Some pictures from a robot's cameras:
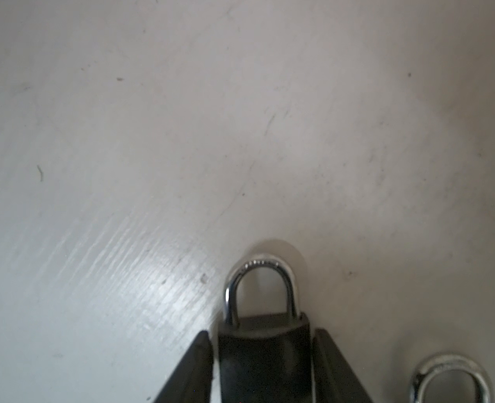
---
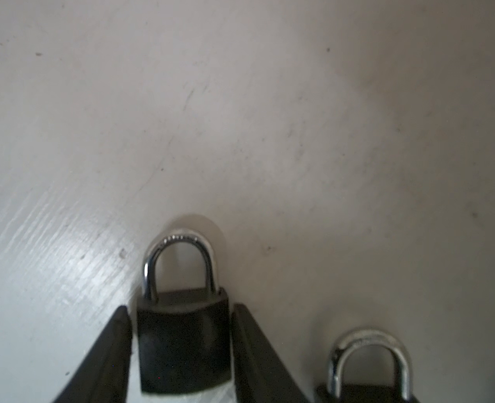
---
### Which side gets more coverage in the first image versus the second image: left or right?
Left

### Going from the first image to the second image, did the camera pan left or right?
Right

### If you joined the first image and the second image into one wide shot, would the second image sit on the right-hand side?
Yes

